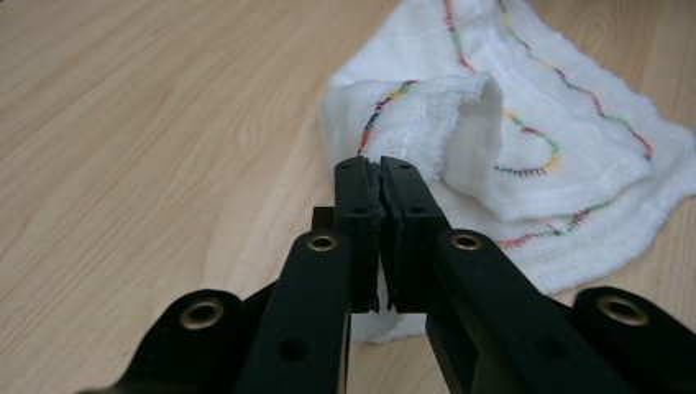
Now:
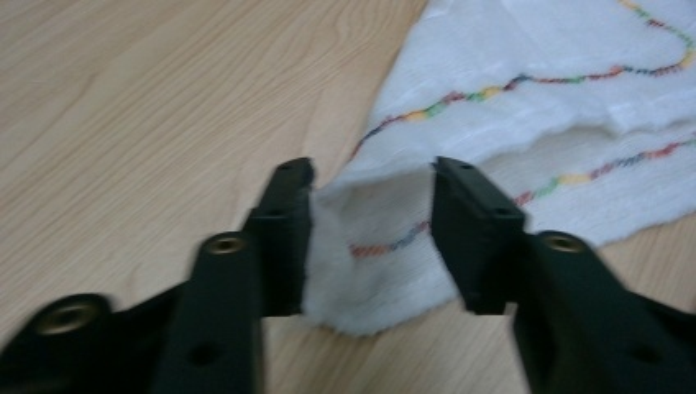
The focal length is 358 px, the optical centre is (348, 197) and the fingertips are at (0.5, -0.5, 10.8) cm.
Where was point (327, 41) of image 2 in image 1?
[229, 152]
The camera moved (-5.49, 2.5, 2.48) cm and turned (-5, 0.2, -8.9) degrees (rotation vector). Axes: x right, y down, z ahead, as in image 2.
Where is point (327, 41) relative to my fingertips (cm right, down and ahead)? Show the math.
Same point in image 1: (229, 152)
Lens distortion: small
Without the rotation = (229, 152) rotated by (5, -0.2, 8.9) degrees = (237, 101)
Disparity in x = 237 - 327 = -90 px
Pixels from centre = 237 - 348 = -111 px
Depth = (focal length * move right - pixels from centre * move ahead) / disparity = (358 * (-5.49) - (-111) * 2.48) / (-90) = (-1965.42 - (-275.28)) / (-90) = -1690.14 / (-90) = 18.8 cm
Right of the camera = (x - centre x) * depth / focal length = (327 - 348) * 18.8 / 358 = -1.1 cm
Down from the camera = (y - centre y) * depth / focal length = (41 - 197) * 18.8 / 358 = -8.2 cm
Offset = (right, down, depth) - fingertips = (-1.1, -8.2, 18.8) - (0.5, -0.5, 10.8) = (-1.6, -7.7, 8.0) cm
Would closing now pinch that exact spot? no
